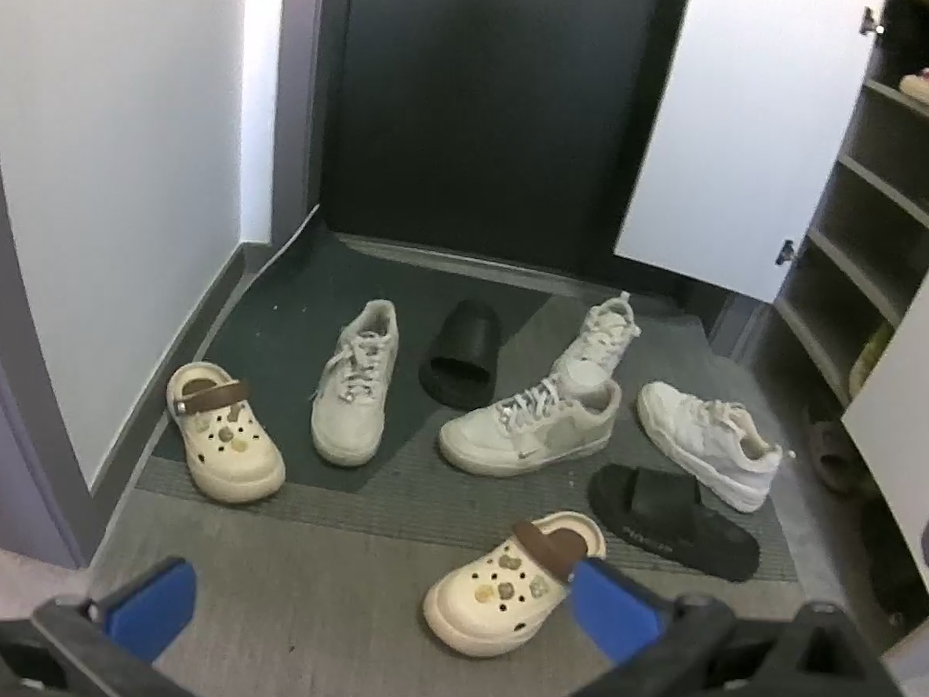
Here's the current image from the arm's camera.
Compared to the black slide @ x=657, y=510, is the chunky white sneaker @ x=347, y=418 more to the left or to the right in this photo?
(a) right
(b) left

(b)

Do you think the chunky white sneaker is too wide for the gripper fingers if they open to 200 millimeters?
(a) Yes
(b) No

(b)

